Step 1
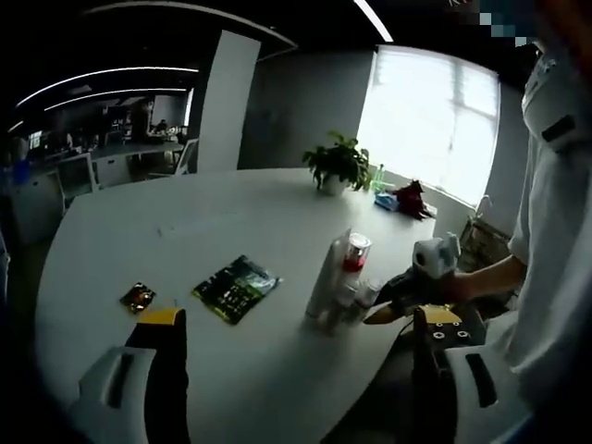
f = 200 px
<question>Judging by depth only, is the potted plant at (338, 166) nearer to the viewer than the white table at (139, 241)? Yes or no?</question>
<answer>no</answer>
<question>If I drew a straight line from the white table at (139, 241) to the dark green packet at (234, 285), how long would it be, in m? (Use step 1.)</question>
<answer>0.317</answer>
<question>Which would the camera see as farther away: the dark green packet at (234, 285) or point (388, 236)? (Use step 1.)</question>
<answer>point (388, 236)</answer>
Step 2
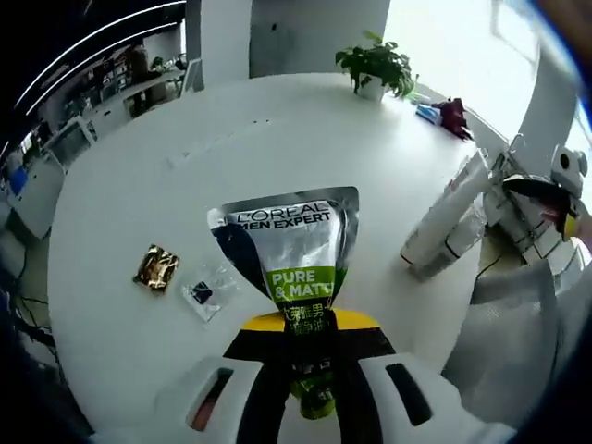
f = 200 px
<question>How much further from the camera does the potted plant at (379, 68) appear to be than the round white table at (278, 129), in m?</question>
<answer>0.139</answer>
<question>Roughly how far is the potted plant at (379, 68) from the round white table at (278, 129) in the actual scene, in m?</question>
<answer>0.595</answer>
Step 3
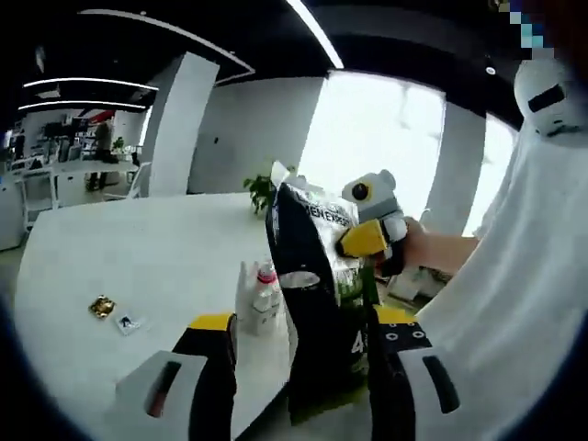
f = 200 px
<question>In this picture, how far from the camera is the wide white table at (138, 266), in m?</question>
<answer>0.403</answer>
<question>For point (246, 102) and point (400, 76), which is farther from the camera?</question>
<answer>point (246, 102)</answer>
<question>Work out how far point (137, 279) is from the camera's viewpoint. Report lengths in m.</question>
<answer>0.359</answer>
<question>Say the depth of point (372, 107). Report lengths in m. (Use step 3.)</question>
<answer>2.116</answer>
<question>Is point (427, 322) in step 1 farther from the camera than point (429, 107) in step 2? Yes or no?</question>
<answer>no</answer>
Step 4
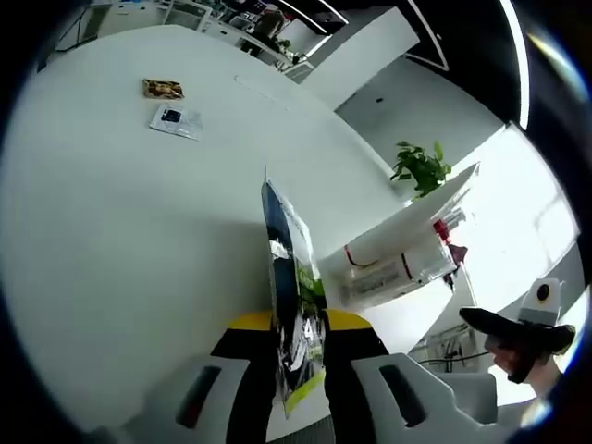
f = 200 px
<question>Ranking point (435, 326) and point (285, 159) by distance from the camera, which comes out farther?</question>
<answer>point (435, 326)</answer>
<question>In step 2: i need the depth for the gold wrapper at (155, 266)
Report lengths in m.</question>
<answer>0.208</answer>
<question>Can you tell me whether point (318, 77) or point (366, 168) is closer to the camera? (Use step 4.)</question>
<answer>point (366, 168)</answer>
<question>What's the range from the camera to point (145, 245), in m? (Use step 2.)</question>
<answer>0.226</answer>
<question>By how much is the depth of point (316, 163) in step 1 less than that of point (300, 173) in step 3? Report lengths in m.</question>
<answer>1.661</answer>
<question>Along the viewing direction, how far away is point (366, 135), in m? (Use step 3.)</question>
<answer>2.230</answer>
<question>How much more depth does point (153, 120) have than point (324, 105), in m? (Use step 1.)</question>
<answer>1.553</answer>
